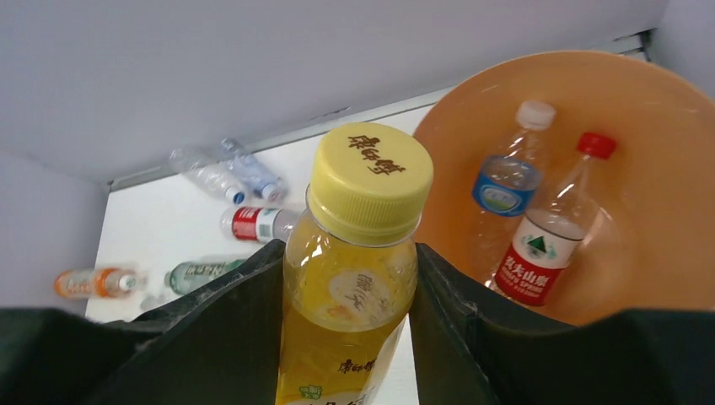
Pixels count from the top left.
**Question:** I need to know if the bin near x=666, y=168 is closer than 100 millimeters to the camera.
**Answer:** no

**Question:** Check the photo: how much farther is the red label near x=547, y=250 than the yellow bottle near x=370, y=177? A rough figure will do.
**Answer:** 288 millimeters

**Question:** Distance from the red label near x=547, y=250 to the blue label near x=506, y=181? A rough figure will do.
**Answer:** 83 millimeters

